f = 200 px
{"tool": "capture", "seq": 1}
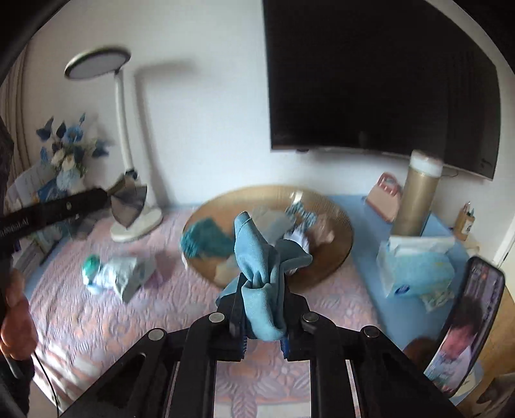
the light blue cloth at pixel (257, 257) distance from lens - 10.8 cm
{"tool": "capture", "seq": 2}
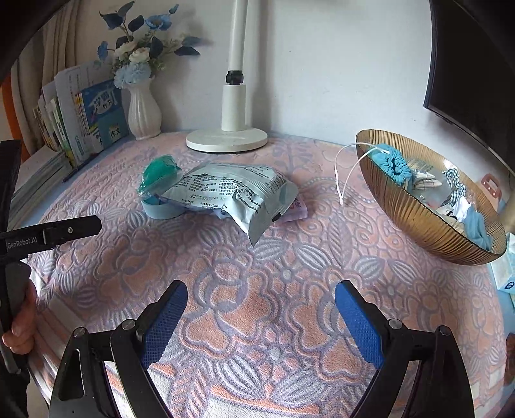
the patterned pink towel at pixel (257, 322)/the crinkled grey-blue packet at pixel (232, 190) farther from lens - The crinkled grey-blue packet
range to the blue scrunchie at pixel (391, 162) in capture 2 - 14.1 cm
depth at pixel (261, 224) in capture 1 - 32.3 cm
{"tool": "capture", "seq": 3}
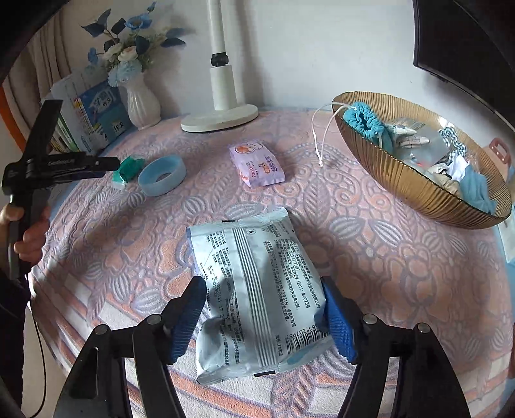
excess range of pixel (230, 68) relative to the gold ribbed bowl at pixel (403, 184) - 17.7 cm
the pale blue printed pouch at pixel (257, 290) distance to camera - 10.2 cm
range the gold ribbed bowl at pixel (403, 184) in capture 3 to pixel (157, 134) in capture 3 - 43.3 cm
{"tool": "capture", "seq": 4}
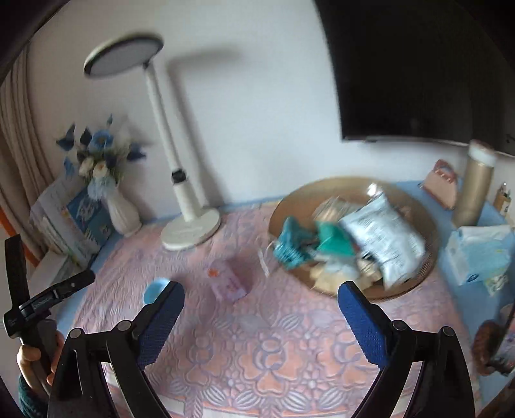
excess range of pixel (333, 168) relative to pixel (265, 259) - 11.0 cm
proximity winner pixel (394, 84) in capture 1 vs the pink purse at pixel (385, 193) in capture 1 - Pixel (394, 84) in capture 1
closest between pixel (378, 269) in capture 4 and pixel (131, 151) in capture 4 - Pixel (378, 269) in capture 4
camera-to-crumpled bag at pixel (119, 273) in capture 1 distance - 25.5 cm
